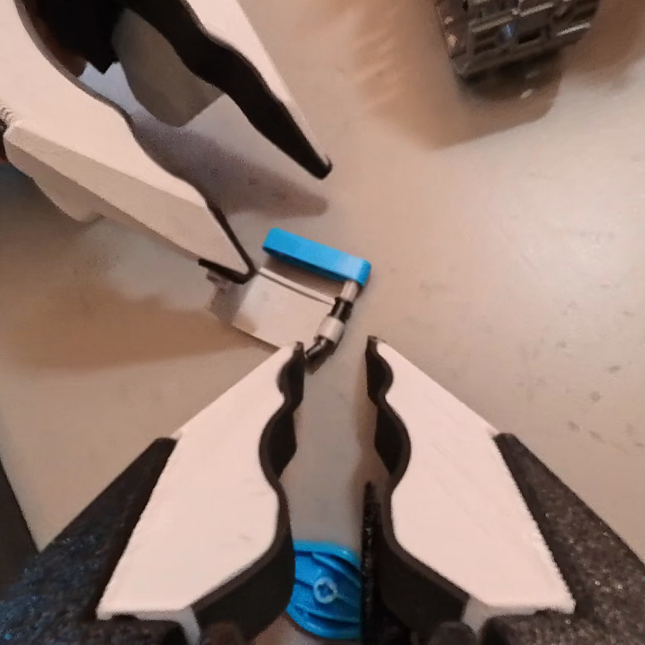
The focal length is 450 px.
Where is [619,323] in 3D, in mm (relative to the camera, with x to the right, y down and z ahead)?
(94, 2, 139)

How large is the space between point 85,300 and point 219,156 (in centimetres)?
8.0

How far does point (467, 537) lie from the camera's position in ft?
0.220

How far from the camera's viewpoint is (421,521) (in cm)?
7.0

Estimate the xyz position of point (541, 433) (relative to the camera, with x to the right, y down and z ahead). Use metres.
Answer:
(0.069, 0.036, 0.133)

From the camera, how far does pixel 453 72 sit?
0.183 m

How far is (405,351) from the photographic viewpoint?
15.3cm

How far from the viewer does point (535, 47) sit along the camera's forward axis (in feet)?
0.513

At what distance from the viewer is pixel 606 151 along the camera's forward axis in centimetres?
15.8

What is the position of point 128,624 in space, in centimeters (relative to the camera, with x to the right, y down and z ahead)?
(-2.6, 4.1, 5.6)

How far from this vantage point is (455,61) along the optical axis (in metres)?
0.177

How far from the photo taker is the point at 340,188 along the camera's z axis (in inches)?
7.07

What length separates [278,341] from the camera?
166 millimetres
